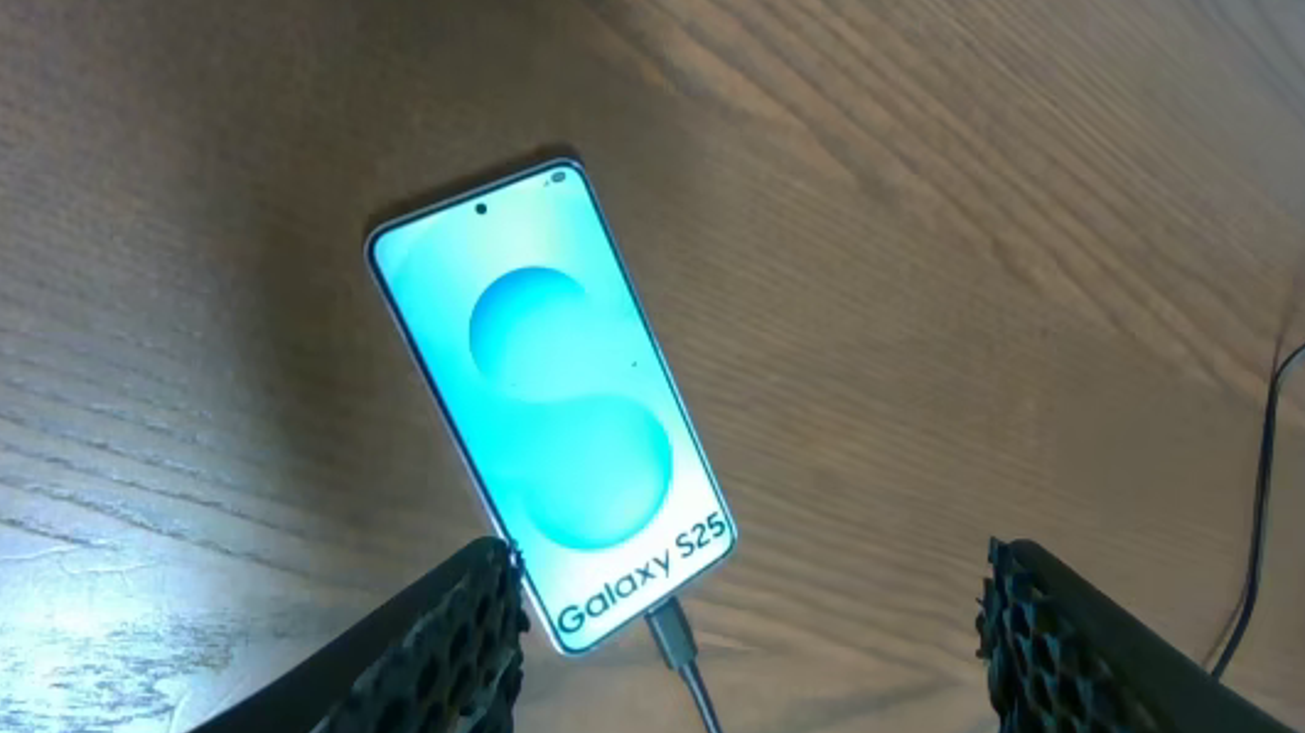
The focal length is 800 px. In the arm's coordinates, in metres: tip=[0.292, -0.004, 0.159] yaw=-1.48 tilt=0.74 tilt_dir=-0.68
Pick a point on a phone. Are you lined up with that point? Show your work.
Phone: pixel (500, 269)
Spot straight below the gripper: (442, 438)
Error right in the image ≈ 0.014 m
Error up in the image ≈ 0.050 m
Image right, in the arm's axes = (cos(yaw), sin(yaw)) = (cos(-1.48), sin(-1.48)) = (0.091, -0.996)
Image up, in the arm's axes = (-sin(yaw), cos(yaw)) = (0.996, 0.091)
Move = error right * image right + error up * image up = 0.014 * (0.091, -0.996) + 0.050 * (0.996, 0.091) = (0.051, -0.009) m
Goal = tip + move = (0.292, -0.004) + (0.051, -0.009) = (0.343, -0.013) m
Length of the move = sqrt(0.051^2 + (-0.009)^2) = 0.052 m
Lined up (within 0.02 m)? 0.052 >= 0.02, so no
